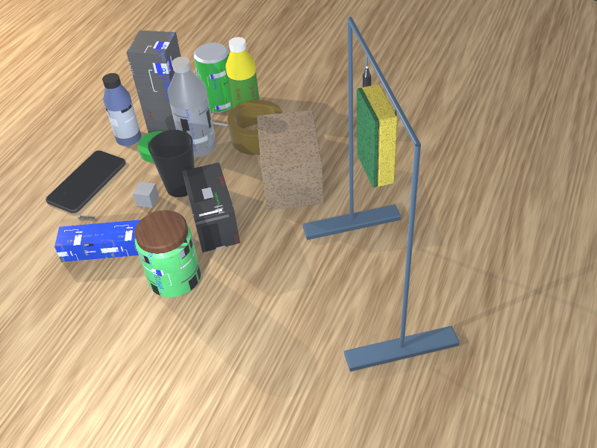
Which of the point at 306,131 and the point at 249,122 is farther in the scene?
the point at 249,122

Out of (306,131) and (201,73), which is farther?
(201,73)

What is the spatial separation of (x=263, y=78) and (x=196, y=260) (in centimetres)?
53.3

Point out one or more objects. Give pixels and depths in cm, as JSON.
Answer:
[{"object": "bottle", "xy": [120, 111], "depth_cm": 130.7}, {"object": "sponge", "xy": [376, 135], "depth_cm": 81.0}]

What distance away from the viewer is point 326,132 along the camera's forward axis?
135.7 cm

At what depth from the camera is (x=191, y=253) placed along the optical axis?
1.07 metres

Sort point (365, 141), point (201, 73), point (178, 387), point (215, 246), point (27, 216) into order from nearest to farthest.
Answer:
1. point (365, 141)
2. point (178, 387)
3. point (215, 246)
4. point (27, 216)
5. point (201, 73)

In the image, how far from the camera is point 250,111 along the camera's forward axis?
1.36 metres

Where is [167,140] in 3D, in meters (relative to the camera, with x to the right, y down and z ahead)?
(-0.225, -0.143, 1.240)

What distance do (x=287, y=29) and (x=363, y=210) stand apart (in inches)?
23.60

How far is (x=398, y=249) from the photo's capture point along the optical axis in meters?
1.15

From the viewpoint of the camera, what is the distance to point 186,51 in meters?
1.57

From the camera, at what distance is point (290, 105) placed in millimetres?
1420

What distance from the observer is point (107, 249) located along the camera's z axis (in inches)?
45.53

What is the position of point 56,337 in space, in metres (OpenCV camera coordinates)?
(-0.360, 0.168, 1.072)

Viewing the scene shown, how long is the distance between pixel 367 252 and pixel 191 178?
1.018 feet

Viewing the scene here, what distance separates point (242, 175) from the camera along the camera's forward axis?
1.29 meters

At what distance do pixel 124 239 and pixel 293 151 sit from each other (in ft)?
1.01
